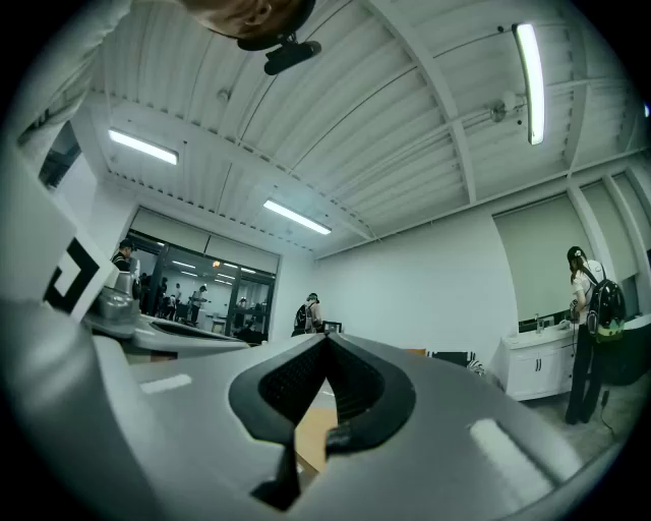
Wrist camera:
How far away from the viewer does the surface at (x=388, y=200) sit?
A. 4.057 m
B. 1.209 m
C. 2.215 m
C. 2.215 m
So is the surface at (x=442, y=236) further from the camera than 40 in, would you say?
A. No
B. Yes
B. Yes
